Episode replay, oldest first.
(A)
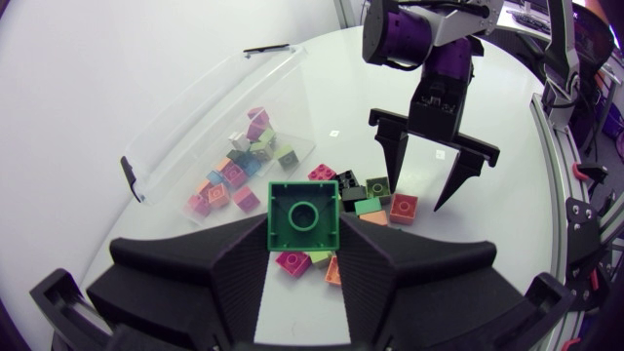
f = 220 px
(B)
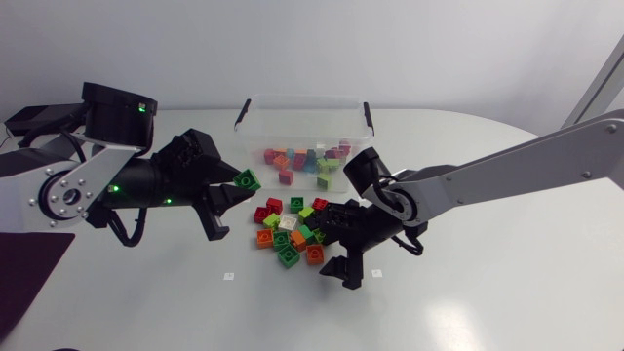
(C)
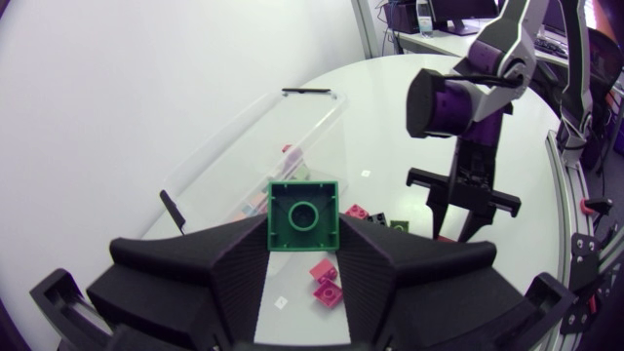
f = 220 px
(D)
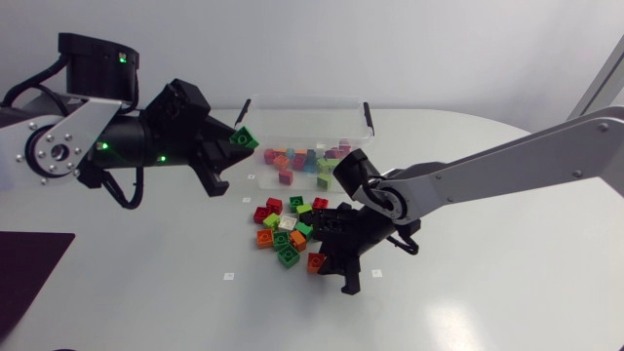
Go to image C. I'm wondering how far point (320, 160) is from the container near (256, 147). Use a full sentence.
The real-world distance between the container near (256, 147) and point (320, 160) is approximately 16.0 cm.

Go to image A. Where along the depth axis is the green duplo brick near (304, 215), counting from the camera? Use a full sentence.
In camera coordinates, the green duplo brick near (304, 215) has a depth of 9.7 cm.

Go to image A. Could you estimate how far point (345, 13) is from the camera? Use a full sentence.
The distance between the lens and point (345, 13) is 81.4 cm.

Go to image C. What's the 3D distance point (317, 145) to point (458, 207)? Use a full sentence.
The distance of point (317, 145) from point (458, 207) is about 25.8 cm.

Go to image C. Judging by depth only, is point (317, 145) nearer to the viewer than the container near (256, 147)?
yes

